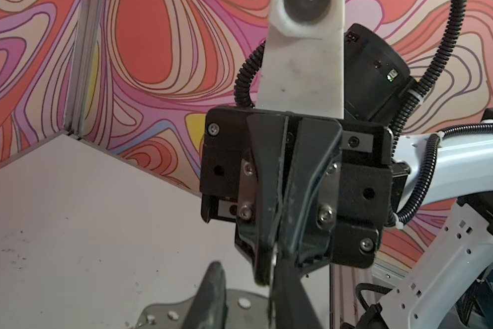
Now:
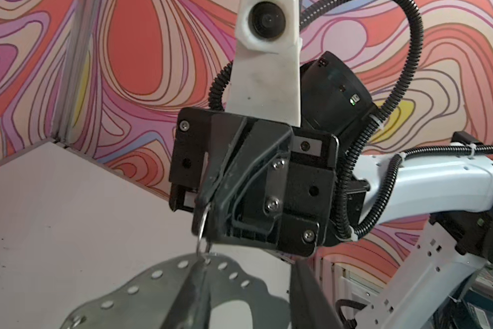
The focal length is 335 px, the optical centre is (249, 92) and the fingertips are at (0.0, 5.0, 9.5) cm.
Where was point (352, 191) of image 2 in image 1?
[393, 175]
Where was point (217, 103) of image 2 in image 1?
[245, 98]
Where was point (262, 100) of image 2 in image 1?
[299, 92]
